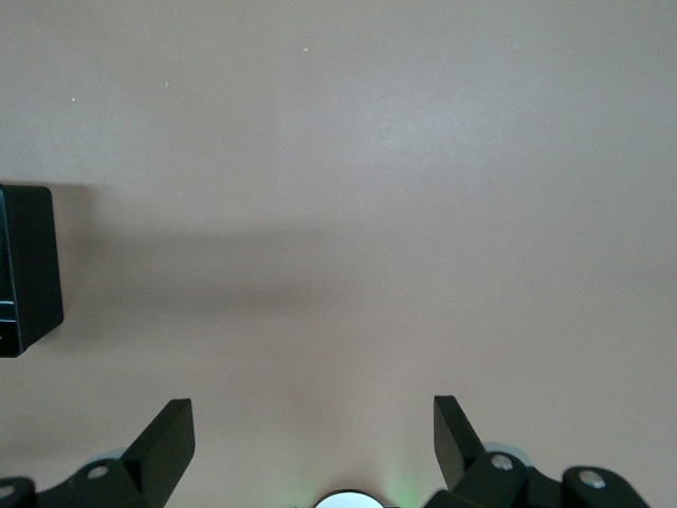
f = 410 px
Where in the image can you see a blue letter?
can't see any blue letter
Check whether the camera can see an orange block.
no
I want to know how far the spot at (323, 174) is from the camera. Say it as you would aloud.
sixty-two centimetres
